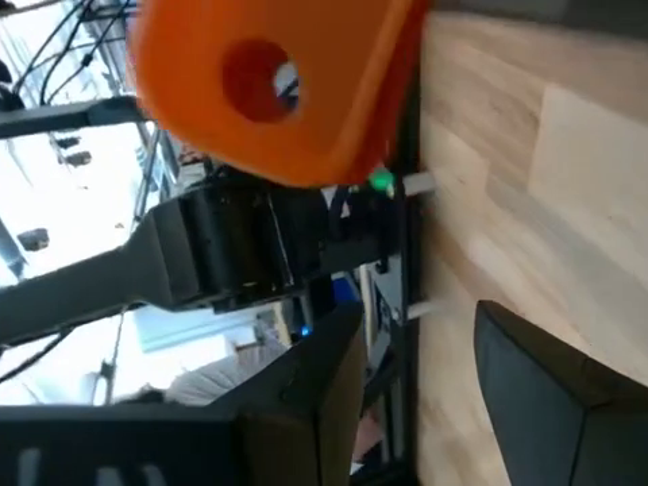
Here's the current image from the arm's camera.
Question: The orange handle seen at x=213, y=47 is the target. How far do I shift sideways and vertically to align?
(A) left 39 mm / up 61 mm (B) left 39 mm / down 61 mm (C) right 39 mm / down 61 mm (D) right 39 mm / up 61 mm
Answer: A

